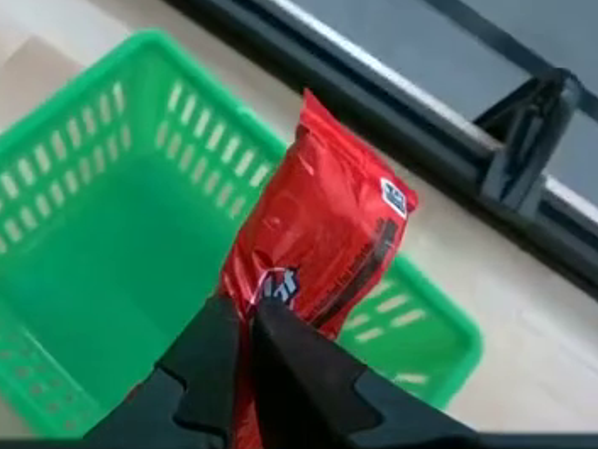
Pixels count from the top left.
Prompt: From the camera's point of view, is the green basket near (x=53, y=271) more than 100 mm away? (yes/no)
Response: yes

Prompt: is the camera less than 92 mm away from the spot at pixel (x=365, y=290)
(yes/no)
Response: no

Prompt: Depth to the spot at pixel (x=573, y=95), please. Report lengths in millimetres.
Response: 253

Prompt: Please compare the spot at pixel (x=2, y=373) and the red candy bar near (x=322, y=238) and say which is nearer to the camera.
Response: red candy bar near (x=322, y=238)

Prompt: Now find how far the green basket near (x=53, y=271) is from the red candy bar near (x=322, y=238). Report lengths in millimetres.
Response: 127

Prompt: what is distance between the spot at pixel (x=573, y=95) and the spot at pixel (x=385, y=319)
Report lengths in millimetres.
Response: 131

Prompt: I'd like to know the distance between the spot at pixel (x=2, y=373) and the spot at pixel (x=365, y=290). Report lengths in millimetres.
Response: 96

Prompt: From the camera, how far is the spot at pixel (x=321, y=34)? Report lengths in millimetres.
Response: 251

